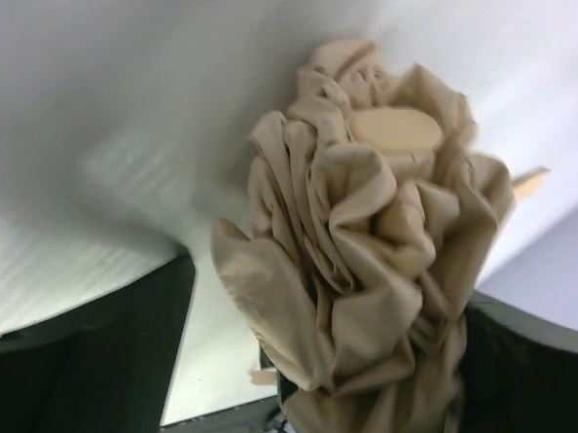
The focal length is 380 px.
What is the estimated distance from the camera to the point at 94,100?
91 millimetres

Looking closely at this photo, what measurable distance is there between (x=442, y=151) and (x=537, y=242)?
806 mm

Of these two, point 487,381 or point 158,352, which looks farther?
point 158,352

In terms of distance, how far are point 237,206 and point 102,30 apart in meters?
0.079

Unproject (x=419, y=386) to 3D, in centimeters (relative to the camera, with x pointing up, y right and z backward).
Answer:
(-3.9, 3.0, -8.7)

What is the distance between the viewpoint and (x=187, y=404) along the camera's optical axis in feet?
0.956

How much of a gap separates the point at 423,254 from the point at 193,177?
0.258 feet

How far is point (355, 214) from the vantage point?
82 millimetres

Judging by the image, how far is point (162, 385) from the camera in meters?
0.120

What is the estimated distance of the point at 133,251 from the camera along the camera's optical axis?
136mm

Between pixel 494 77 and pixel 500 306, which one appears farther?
pixel 494 77

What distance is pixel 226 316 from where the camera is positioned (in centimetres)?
21.6

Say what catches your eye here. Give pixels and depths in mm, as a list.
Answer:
- flat tan end cap [397,129]: 95 mm
- umbrella [367,238]: 85 mm

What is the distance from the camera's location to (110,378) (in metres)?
0.088

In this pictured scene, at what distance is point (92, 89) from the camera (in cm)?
8.9

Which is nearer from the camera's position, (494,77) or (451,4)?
(451,4)

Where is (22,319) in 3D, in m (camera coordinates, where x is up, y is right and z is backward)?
(-0.036, -0.092, -0.131)

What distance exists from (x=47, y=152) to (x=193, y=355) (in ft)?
0.562
